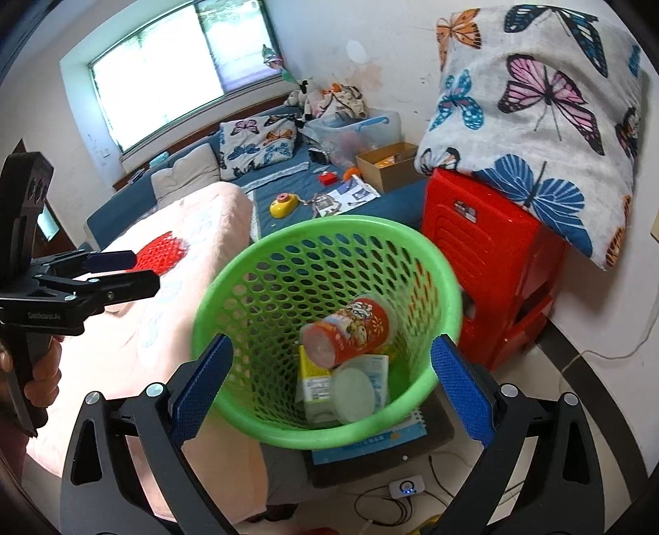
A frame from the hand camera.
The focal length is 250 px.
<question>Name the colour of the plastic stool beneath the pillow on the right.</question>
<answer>Bright red</answer>
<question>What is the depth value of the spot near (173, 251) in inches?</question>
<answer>14.0 inches</answer>
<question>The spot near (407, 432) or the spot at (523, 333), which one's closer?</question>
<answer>the spot near (407, 432)</answer>
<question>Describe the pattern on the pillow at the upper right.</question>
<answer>It has colourful butterflies printed on a light grey background.</answer>
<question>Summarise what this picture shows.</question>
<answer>A gripper is held over a green plastic basket with a few containers in it, in a cluttered room with a blue sofa, a window, a red stool and patterned pillows.</answer>
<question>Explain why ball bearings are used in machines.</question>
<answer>They reduce friction between moving parts so that shafts and wheels can turn smoothly.</answer>
